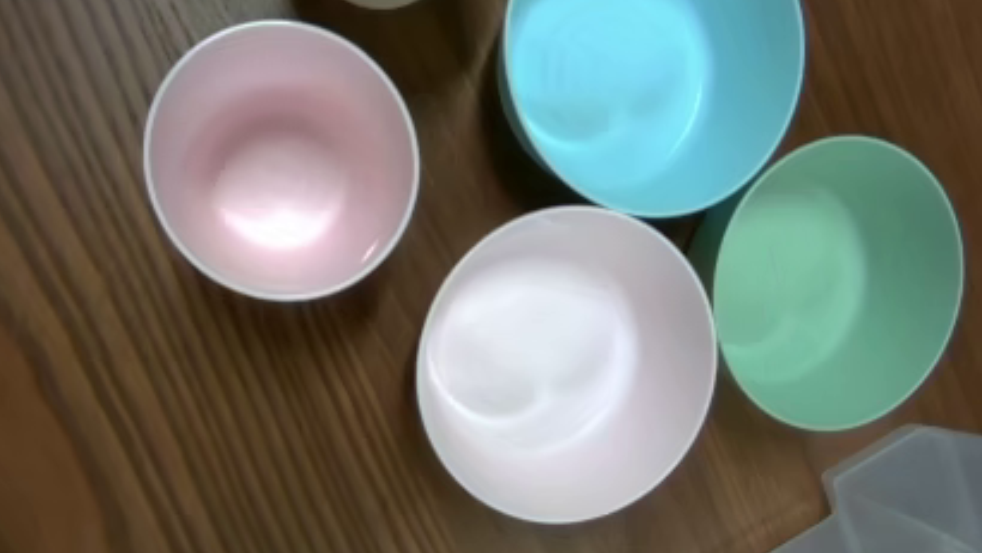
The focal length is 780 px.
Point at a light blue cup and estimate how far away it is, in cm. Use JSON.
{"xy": [655, 41], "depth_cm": 32.4}
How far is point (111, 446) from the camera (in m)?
0.30
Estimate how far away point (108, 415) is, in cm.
29.5
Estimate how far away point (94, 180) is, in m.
0.28
